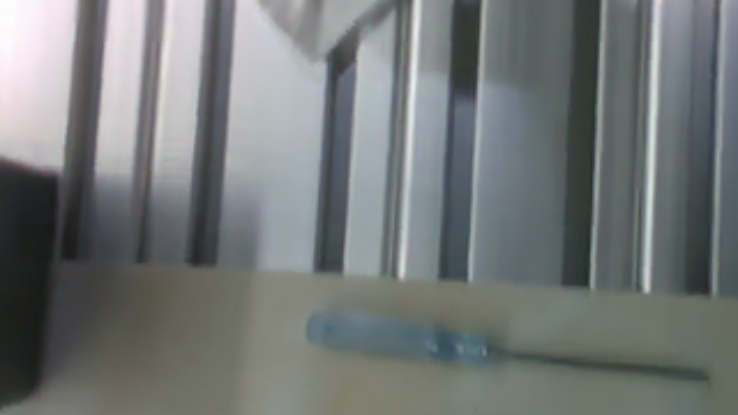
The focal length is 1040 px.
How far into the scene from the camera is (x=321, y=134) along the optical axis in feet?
1.119

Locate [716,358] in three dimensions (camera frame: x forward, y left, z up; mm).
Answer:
(325, -110, -49)

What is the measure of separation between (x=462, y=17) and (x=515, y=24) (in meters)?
0.018

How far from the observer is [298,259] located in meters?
0.340

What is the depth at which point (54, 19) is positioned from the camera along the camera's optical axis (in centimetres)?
35.0

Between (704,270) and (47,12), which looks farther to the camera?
(47,12)

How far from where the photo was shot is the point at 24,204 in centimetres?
32.3

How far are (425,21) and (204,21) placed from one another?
0.071 meters

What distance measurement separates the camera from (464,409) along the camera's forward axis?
1.090 ft

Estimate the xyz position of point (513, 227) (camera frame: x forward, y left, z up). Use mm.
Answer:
(334, -46, -7)

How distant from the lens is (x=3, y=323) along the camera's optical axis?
0.316 metres

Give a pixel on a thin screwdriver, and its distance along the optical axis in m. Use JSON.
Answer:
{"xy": [496, 351], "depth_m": 0.332}

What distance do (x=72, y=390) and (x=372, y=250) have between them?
0.101 meters

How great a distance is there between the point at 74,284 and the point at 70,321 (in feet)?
0.037

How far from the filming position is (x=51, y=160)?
1.142ft

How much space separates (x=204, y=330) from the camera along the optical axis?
340 millimetres
